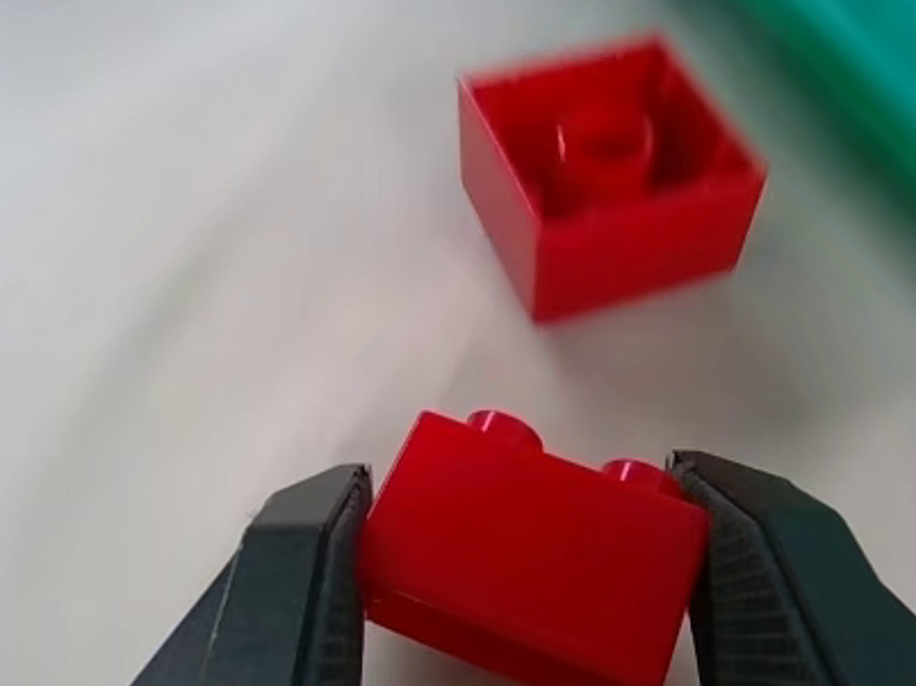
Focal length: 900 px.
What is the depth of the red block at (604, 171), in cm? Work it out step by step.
Physical size ≈ 4.0 cm
Endpoints: (478, 207), (737, 135)
Size in pixels = √((737 - 478)² + (207 - 135)²) = 269 px
Distance = focal length × physical size / size in pixels = 900 × 4.0 / 269 = 13.4 cm
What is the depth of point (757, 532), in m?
0.077
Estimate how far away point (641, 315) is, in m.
0.139
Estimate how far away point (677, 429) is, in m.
0.128
